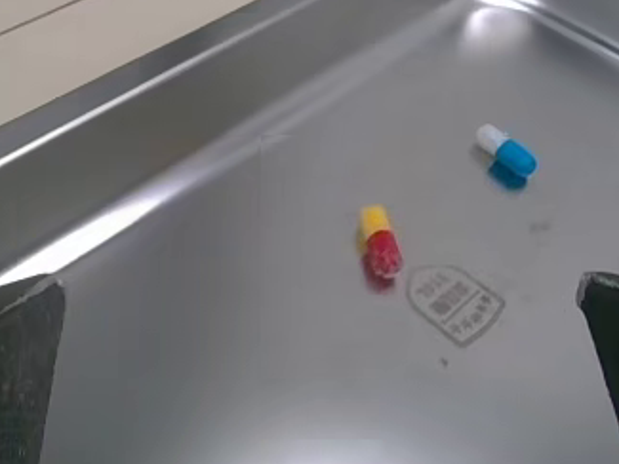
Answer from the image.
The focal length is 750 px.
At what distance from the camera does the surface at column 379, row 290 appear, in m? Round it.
0.19m
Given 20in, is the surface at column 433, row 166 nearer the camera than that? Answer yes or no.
Yes
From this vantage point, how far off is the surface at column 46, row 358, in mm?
94mm
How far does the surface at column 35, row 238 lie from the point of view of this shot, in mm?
184mm
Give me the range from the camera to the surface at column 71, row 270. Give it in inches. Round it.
7in
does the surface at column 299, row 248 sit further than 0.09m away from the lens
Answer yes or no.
Yes
